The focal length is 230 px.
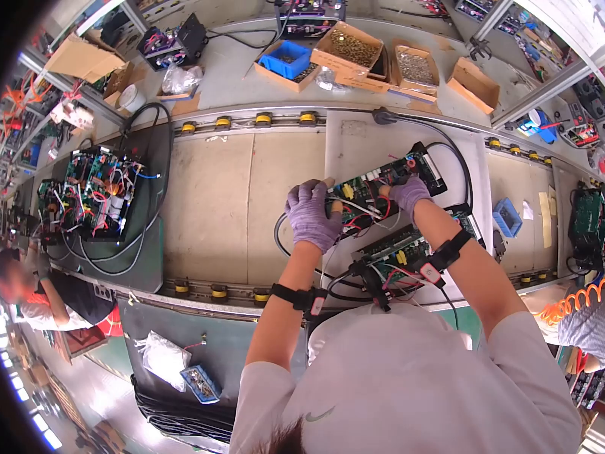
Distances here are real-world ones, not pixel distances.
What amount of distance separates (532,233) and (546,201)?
9.76 inches

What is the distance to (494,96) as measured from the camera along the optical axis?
2.150 feet

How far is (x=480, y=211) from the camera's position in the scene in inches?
24.53

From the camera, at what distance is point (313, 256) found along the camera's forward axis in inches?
16.06

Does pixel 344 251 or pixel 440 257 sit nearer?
pixel 440 257

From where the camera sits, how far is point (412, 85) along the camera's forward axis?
58.3cm

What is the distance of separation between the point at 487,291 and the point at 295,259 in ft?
1.079

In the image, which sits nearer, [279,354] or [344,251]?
[279,354]

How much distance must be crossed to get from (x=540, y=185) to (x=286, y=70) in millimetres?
1302

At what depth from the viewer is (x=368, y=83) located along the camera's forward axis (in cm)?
60.6

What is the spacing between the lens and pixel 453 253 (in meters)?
0.315

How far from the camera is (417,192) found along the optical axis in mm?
381

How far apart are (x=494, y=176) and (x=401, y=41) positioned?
27.68 inches

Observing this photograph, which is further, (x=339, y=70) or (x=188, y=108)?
(x=188, y=108)

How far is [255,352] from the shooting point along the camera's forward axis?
14.10 inches

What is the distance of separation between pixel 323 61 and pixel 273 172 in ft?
1.287

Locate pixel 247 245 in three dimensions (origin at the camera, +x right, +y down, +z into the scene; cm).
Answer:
(-17.9, 6.1, 73.8)

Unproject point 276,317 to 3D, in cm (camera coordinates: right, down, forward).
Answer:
(-4.6, 15.3, 37.5)

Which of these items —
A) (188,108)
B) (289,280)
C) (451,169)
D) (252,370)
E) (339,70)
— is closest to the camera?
(252,370)

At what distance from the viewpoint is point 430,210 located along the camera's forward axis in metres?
0.348

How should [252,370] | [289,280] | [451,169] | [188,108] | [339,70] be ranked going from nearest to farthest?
[252,370] → [289,280] → [339,70] → [451,169] → [188,108]

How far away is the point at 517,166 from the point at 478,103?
1.207ft

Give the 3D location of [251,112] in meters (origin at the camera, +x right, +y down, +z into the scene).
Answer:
(-0.181, -0.382, 0.709)
